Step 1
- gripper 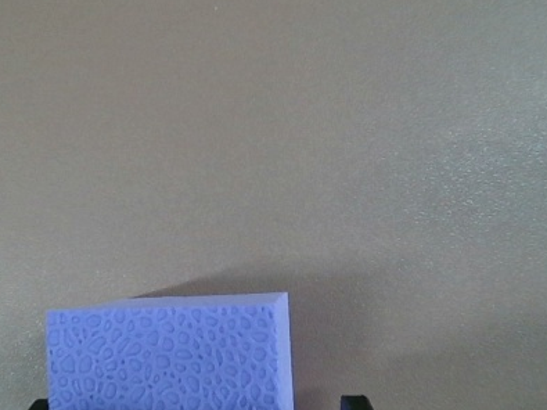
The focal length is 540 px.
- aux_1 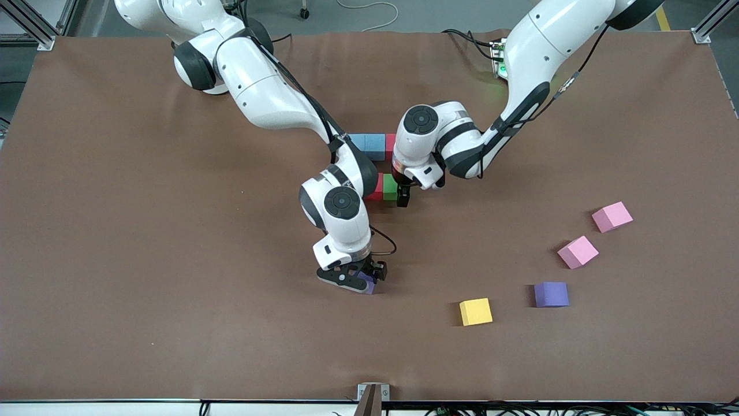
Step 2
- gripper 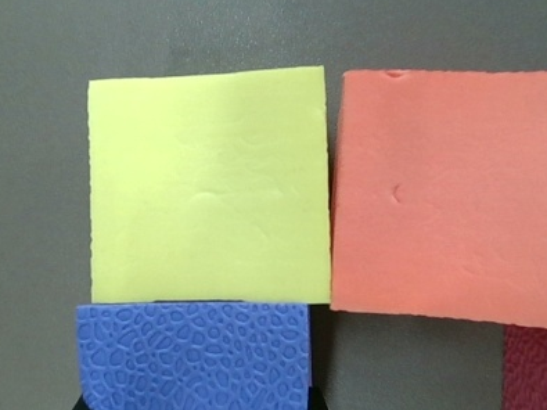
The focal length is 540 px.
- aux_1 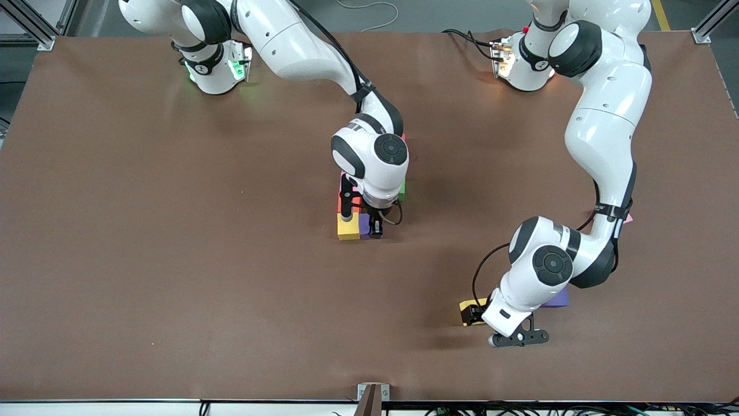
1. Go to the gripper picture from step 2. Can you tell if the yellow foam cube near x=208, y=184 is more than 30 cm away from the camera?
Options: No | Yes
No
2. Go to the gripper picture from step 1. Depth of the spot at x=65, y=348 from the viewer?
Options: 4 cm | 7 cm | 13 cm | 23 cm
13 cm
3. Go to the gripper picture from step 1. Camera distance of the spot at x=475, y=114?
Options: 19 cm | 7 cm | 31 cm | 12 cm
19 cm
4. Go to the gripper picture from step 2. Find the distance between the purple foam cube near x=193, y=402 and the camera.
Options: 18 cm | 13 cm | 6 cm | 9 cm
13 cm
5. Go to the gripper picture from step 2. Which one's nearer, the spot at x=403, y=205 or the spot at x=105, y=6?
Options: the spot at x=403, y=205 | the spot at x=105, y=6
the spot at x=403, y=205
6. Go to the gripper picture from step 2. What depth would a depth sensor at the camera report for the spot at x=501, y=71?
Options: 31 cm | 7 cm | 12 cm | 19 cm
19 cm
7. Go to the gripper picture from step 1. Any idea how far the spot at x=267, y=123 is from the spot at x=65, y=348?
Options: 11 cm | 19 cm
11 cm
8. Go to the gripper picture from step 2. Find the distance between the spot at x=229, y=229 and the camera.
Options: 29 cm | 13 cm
13 cm
